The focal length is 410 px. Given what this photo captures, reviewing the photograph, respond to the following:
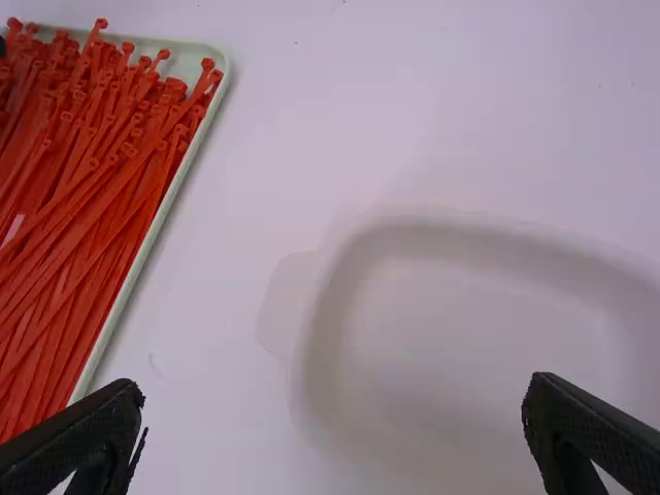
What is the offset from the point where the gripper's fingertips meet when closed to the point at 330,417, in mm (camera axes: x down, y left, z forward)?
(57, 1, 130)

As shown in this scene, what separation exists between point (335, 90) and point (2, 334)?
0.30 metres

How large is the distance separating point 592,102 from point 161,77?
335 millimetres

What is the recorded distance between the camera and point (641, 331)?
0.696ft

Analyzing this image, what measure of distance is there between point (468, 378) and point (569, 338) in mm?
62

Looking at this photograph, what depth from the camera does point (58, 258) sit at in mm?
286

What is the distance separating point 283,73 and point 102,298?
22.2 centimetres

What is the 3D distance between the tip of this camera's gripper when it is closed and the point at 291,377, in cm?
11.7

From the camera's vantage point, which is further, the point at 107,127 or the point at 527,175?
the point at 107,127

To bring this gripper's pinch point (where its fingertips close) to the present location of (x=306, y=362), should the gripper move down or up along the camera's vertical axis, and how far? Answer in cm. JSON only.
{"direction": "down", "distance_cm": 2.3}

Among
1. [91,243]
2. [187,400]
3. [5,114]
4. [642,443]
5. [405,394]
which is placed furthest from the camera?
[5,114]

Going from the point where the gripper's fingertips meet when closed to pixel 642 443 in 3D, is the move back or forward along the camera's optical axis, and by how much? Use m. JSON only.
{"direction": "back", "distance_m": 0.034}

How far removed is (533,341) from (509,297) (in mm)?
28

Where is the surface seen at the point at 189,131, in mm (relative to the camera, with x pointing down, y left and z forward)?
(-92, 109, 308)

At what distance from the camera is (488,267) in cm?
24.6

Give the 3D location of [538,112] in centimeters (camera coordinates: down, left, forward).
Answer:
(-9.9, -14.7, 28.5)

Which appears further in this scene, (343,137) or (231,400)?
(343,137)

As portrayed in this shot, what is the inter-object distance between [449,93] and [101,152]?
268mm

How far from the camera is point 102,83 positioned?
0.33 metres

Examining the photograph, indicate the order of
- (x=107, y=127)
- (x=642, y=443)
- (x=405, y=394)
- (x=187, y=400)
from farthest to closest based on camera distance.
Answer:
(x=107, y=127), (x=187, y=400), (x=405, y=394), (x=642, y=443)

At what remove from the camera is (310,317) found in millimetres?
218

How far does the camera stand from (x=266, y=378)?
9.79 inches

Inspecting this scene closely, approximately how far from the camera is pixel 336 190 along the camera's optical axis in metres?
0.29

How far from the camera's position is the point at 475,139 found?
0.935 ft

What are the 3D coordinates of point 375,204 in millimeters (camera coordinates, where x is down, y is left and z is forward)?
(-33, -31, 279)

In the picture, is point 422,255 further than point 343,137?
No

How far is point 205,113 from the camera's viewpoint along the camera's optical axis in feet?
1.03
